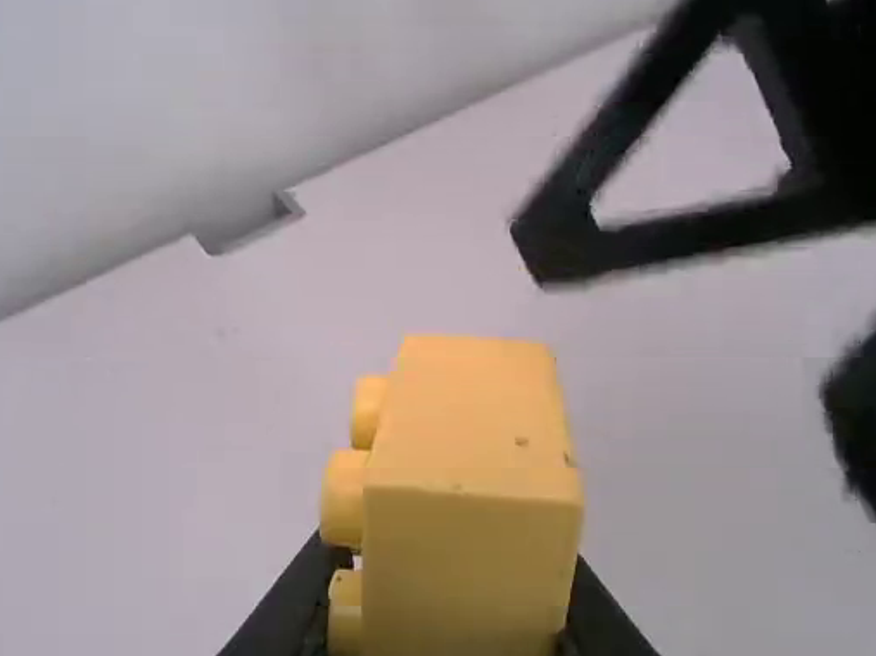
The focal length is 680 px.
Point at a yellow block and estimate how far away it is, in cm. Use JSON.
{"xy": [455, 496], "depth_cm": 5.6}
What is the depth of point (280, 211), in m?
0.450
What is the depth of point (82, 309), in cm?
38.5
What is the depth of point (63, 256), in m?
0.405
